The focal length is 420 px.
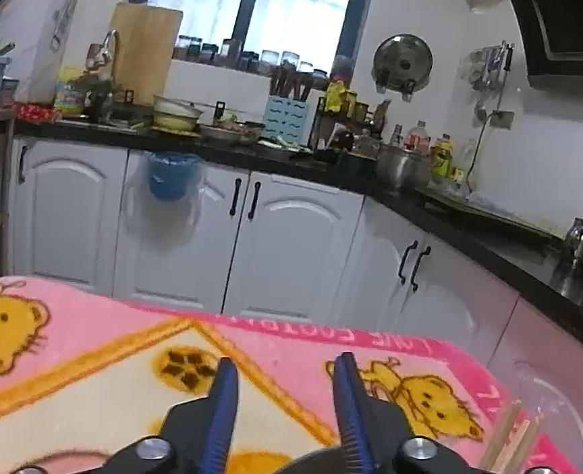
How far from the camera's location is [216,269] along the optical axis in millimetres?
1446

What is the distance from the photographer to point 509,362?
0.668 metres

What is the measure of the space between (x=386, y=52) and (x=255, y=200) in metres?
1.046

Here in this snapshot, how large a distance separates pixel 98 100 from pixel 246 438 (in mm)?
1399

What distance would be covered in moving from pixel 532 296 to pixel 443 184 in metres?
1.075

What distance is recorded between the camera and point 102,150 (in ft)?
4.072

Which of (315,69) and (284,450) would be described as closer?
(284,450)

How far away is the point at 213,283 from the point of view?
4.799 ft

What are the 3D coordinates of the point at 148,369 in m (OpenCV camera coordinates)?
(-0.165, 0.151, 0.441)

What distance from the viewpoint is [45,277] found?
133.0cm

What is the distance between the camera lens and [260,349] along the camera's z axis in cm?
54.9

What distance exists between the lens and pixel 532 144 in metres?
1.385

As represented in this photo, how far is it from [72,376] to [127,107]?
1.498 meters

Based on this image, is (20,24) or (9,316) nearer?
(9,316)

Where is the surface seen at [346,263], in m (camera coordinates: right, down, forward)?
(0.201, 0.096, 1.511)

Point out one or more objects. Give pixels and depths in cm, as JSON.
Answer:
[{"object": "pink bear blanket", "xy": [65, 384], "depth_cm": 37.2}]

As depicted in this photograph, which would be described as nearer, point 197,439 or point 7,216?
point 197,439

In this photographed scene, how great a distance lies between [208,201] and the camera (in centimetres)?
136.1
